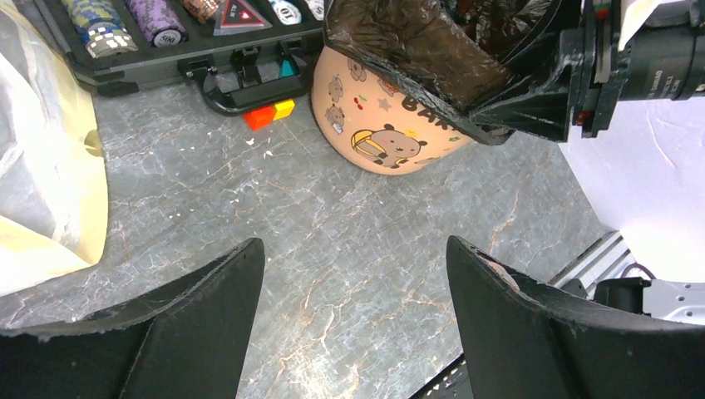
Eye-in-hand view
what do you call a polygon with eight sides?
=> an octagon
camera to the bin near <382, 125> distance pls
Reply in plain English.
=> The depth is 0.384 m.
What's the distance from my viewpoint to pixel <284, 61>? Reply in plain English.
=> Close to 0.453 m.
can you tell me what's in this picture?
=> looking down at a grey marbled floor, there's a peach-coloured bin with cartoon bears and a black liner, an open black case of small items, some colourful blocks, part of another robot arm or gripper, and two dark gripper fingers in the foreground.
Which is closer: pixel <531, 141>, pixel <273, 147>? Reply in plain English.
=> Pixel <273, 147> is the nearer one.
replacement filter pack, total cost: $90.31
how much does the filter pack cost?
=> $90.31
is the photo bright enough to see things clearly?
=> yeah, it's brightly and pretty evenly lit.
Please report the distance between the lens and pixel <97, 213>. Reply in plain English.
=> Depth: 0.326 m.
